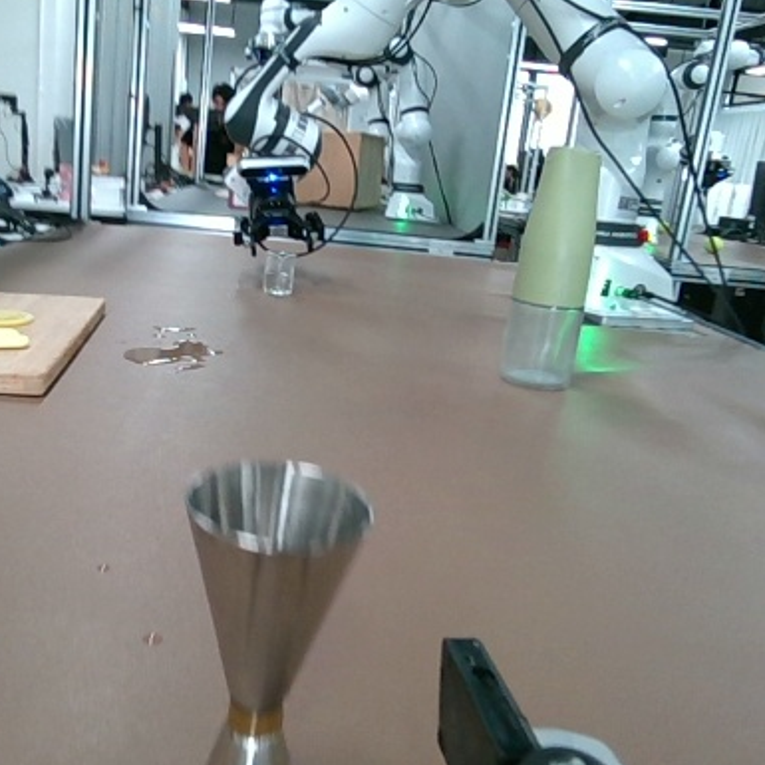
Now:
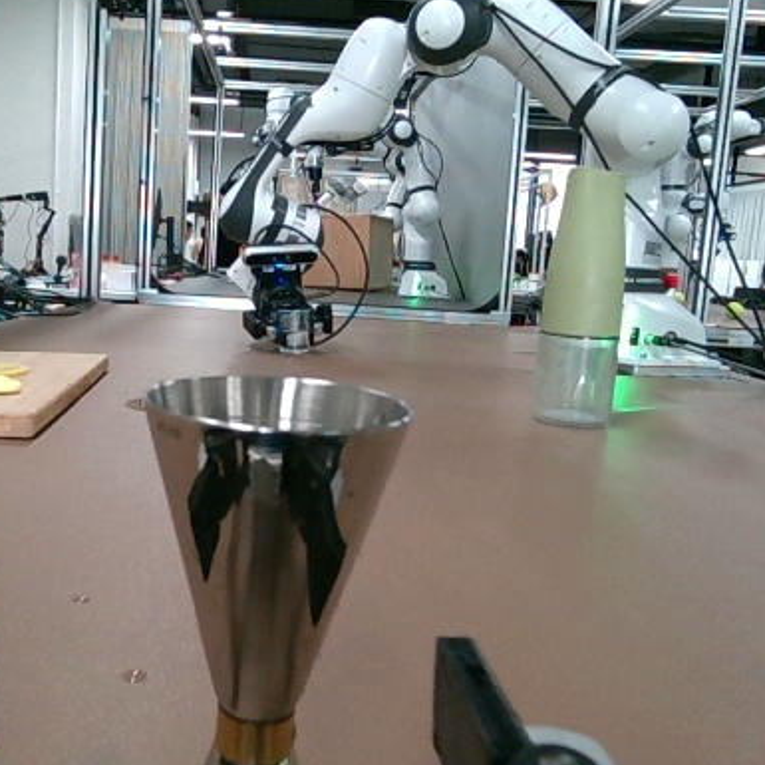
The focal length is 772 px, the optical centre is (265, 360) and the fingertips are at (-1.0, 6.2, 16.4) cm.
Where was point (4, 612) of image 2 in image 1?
[30, 580]
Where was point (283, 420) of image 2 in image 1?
[280, 526]
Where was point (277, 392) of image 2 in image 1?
[278, 489]
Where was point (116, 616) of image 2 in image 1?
[133, 584]
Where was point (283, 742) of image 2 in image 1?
[275, 721]
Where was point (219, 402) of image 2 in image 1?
[236, 503]
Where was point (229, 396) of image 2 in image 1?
[243, 496]
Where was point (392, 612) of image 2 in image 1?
[370, 584]
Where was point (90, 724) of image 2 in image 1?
[119, 680]
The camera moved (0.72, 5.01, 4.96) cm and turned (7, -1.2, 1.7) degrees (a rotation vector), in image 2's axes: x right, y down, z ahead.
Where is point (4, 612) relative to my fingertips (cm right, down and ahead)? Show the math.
In image 1: (30, 580)
Lens distortion: small
Corrected for the turn = (30, 580) rotated by (-7, 1.2, -1.7) degrees = (46, 691)
Disparity in y = 691 - 612 = 79 px
Pixels from centre = 691 - 360 = 331 px
Depth = (focal length * move down - pixels from centre * move ahead) / disparity = (772 * 5.01 - 331 * 4.96) / 79 = (3867.72 - 1641.76) / 79 = 2225.96 / 79 = 28.2 cm
Right of the camera = (x - centre x) * depth / focal length = (4 - 265) * 28.2 / 772 = -9.5 cm
Down from the camera = (y - centre y) * depth / focal length = (612 - 360) * 28.2 / 772 = 9.2 cm
Offset = (right, down, depth) - fingertips = (-9.5, 9.2, 28.2) - (-1.0, 6.2, 16.4) = (-8.5, 3.0, 11.8) cm
Would the fingertips close on that exact spot? no
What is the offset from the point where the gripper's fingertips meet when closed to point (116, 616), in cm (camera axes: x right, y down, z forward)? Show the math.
In image 1: (133, 584)
Lens distortion: small
Corrected for the turn = (133, 584) rotated by (-7, 1.2, -1.7) degrees = (152, 693)
Disparity in y = 693 - 616 = 77 px
Pixels from centre = 693 - 360 = 333 px
Depth = (focal length * move down - pixels from centre * move ahead) / disparity = (772 * 5.01 - 333 * 4.96) / 77 = (3867.72 - 1651.68) / 77 = 2216.04 / 77 = 28.8 cm
Right of the camera = (x - centre x) * depth / focal length = (116 - 265) * 28.8 / 772 = -5.6 cm
Down from the camera = (y - centre y) * depth / focal length = (616 - 360) * 28.8 / 772 = 9.6 cm
Offset = (right, down, depth) - fingertips = (-5.6, 9.6, 28.8) - (-1.0, 6.2, 16.4) = (-4.6, 3.4, 12.4) cm
Would the fingertips close on that exact spot? no
